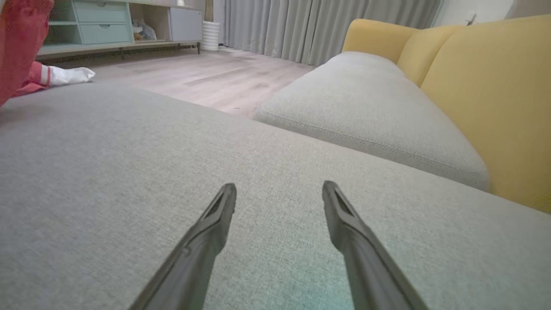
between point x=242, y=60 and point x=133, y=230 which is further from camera Point x=242, y=60, by depth.
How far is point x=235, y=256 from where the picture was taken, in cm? Somewhere near 13.4 cm.
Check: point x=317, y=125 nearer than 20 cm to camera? nope
